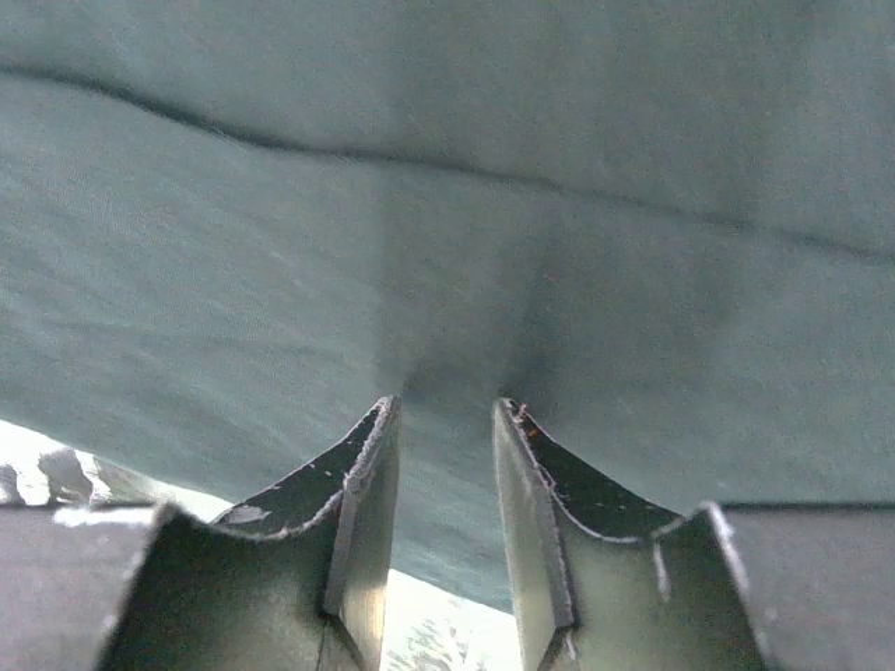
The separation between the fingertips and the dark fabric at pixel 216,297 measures 78 mm.
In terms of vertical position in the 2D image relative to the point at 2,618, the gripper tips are further up.
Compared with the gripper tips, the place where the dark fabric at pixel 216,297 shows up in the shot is higher.
